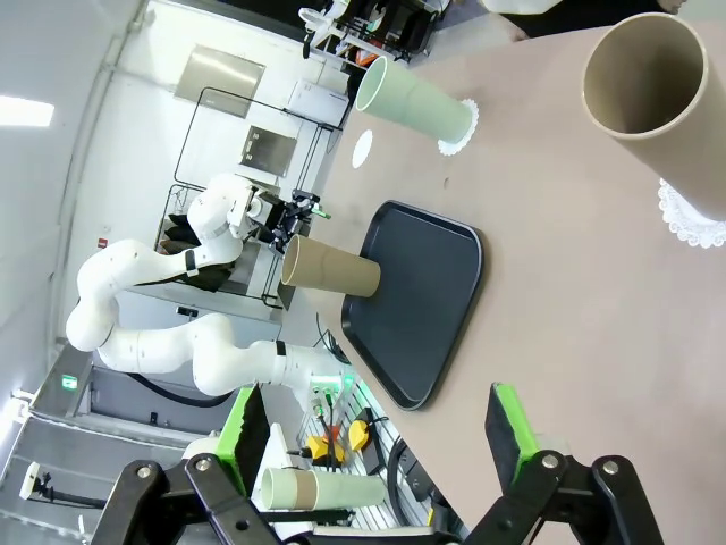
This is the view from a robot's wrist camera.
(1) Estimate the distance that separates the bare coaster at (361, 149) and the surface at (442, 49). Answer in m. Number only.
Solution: 2.06
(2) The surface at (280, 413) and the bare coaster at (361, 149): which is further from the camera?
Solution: surface at (280, 413)
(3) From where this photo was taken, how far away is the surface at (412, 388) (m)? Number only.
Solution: 0.56
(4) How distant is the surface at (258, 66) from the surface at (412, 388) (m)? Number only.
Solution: 4.22
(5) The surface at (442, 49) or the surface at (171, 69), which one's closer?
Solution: surface at (442, 49)
